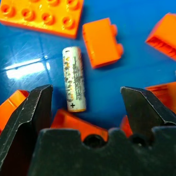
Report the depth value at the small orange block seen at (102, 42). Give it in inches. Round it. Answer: roughly 4 in
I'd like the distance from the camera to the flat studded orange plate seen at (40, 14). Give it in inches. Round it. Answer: roughly 4 in
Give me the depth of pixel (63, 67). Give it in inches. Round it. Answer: roughly 4 in
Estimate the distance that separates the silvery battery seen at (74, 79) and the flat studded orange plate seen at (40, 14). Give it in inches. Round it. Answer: roughly 2 in
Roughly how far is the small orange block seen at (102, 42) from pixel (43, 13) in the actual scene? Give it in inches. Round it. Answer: roughly 2 in
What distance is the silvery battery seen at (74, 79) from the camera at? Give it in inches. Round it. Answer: roughly 4 in
